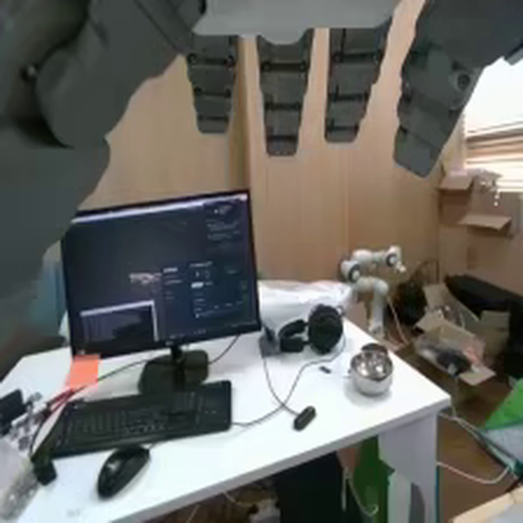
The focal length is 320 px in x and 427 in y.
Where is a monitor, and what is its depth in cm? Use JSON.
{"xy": [164, 274], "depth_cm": 92.8}
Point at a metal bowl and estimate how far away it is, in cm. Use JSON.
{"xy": [370, 370], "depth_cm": 82.4}
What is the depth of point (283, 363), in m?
0.980
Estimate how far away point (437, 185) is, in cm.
324.1
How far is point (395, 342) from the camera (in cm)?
277.8
